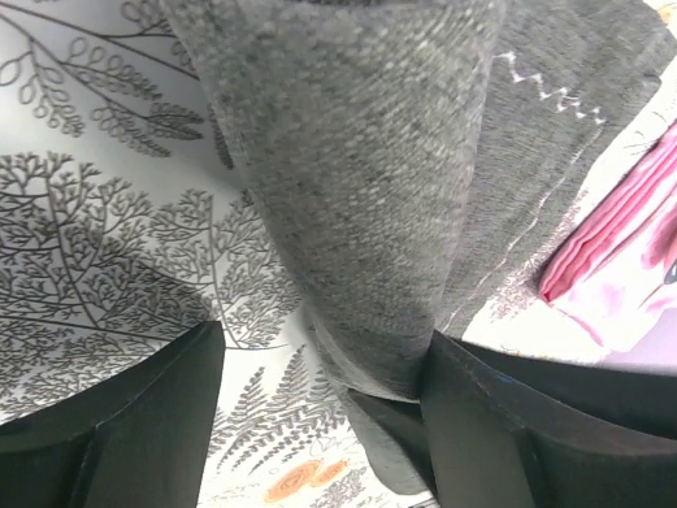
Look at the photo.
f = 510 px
<question>Before grasping the cloth at 607,287, should you move the gripper right? Write 1 for yes and 0 for no.</question>
<answer>1</answer>
<question>Along the gripper's pointing direction, how far is the fingertip plane from the cloth at 607,287 (mm)? No need to be exact. Use a full sentence.</question>
<answer>Along the tool axis, the cloth at 607,287 sits beyond the tool tip by 171 mm.</answer>
